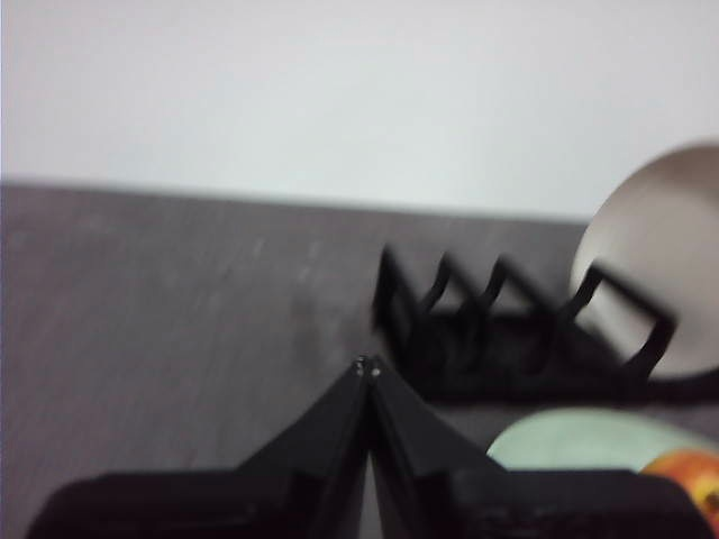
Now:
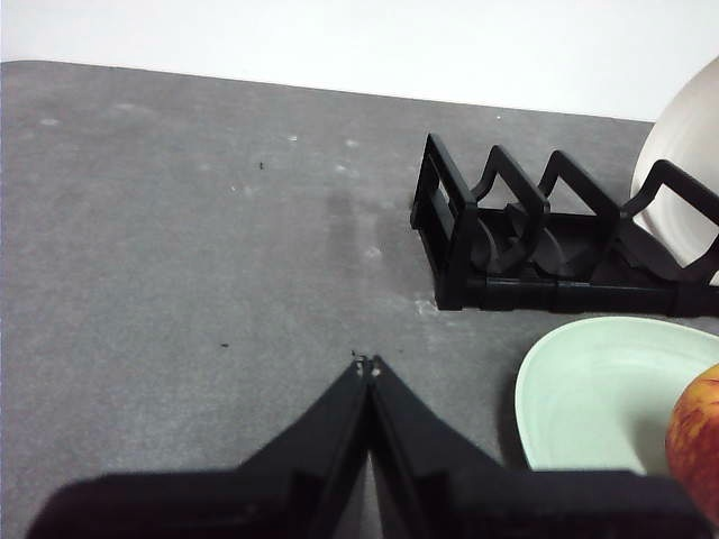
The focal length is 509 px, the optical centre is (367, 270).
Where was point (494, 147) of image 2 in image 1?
[445, 253]
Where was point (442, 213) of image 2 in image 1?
[399, 318]
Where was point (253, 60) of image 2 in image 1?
[219, 176]
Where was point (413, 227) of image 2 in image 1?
[374, 329]
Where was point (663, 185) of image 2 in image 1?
[601, 283]
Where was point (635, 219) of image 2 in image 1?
[576, 319]
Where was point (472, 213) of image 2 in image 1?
[427, 316]
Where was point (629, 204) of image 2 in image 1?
[569, 305]
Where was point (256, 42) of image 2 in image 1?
[222, 161]
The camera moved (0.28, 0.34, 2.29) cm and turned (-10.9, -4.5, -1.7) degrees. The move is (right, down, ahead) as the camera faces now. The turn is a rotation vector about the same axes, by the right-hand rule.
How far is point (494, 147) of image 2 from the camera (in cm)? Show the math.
Match in image 1: (445, 253)
Lens distortion: small
With the camera's turn undone = (445, 253) rotated by (10.9, 4.5, 1.7) degrees = (491, 156)
Disparity in y = 156 - 147 = 9 px, too small to triangulate
Depth by eye ≈ 39.7 cm
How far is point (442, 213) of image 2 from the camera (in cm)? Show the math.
Match in image 1: (399, 318)
Lens distortion: small
With the camera's turn undone = (399, 318) rotated by (10.9, 4.5, 1.7) degrees = (440, 222)
Disparity in y = 222 - 213 = 9 px, too small to triangulate
Depth by eye ≈ 37.5 cm
